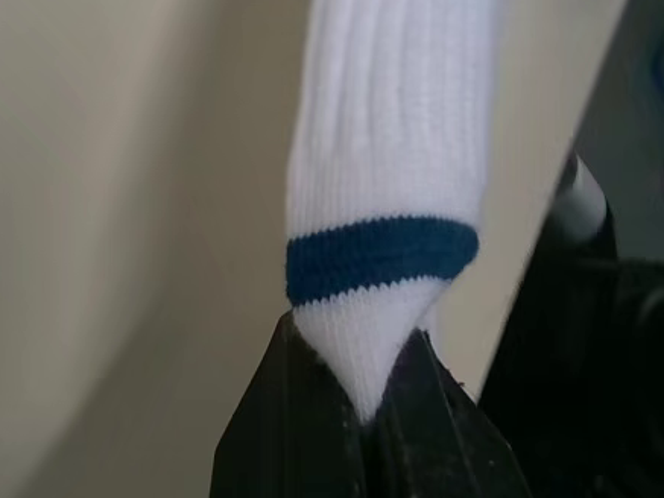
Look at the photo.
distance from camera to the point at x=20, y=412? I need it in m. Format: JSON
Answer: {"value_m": 0.090}
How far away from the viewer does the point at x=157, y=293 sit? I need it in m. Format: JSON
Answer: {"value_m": 0.106}
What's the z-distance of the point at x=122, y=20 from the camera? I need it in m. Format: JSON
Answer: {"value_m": 0.115}
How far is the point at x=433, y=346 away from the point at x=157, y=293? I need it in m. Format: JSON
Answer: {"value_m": 0.054}
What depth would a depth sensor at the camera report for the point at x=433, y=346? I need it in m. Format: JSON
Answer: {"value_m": 0.074}
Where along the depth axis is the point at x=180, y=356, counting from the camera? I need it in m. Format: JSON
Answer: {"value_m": 0.105}
